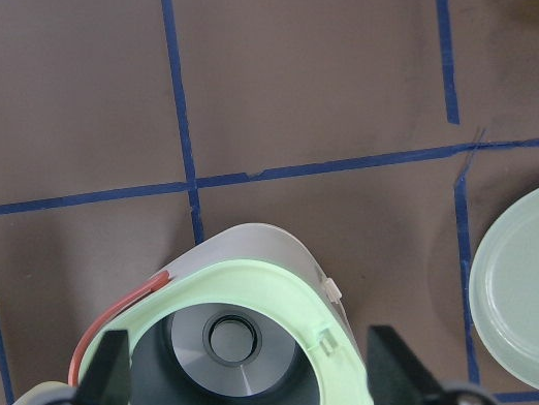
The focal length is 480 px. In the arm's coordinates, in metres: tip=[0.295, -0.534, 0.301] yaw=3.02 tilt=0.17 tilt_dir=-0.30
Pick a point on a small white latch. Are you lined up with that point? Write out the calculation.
Small white latch: at (336, 291)
Spot straight below the gripper: (276, 212)
Gap right in the picture ≈ 0.048 m
Gap up in the picture ≈ -0.050 m
Picture right, in the arm's axes = (cos(yaw), sin(yaw)) = (cos(3.02), sin(3.02)) = (-0.993, 0.121)
Picture up, in the arm's axes = (-sin(yaw), cos(yaw)) = (-0.121, -0.993)
Move = gap right × picture right + gap up × picture up = 0.048 × (-0.993, 0.121) + (-0.050) × (-0.121, -0.993) = (-0.042, 0.055) m
Goal = tip + move = (0.295, -0.534) + (-0.042, 0.055) = (0.253, -0.479) m
Length of the move = √((-0.042)² + 0.055²) = 0.069 m
Lined up (within 0.02 m)? 0.069 ≥ 0.02, so no
